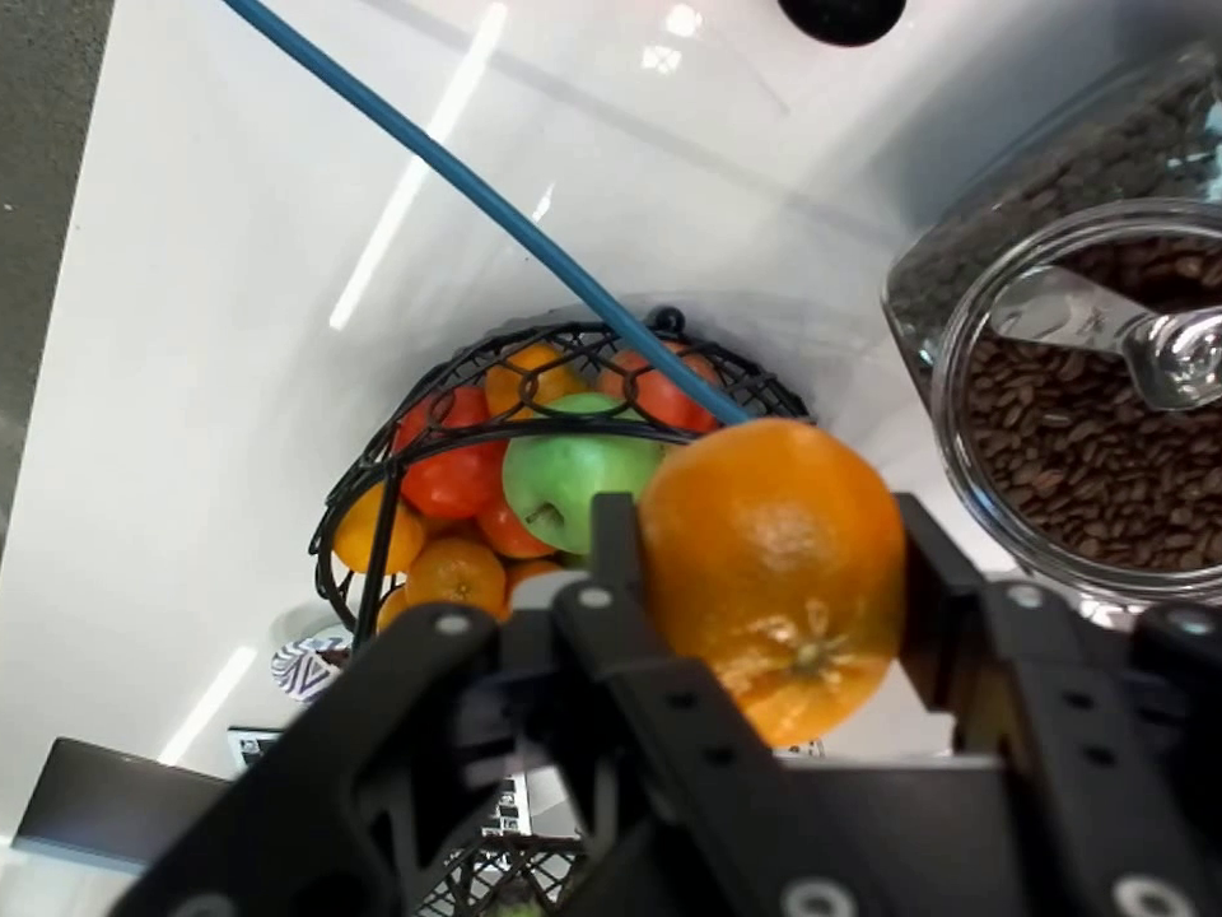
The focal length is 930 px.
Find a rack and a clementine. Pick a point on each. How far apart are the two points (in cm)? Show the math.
Rack: at (443, 438), depth ~ 41.2 cm
Clementine: at (772, 578), depth ~ 14.3 cm
Gap in the image plane ~ 9.4 cm
Depth gap = 41.2 - 14.3 = 26.9 cm
Straight-line distance = sqrt(gap in the image plane**2 + depth gap**2) = sqrt(9.4**2 + 26.9**2) = 28.5 cm
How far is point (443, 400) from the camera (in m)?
0.45
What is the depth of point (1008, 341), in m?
0.35
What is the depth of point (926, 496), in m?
0.57
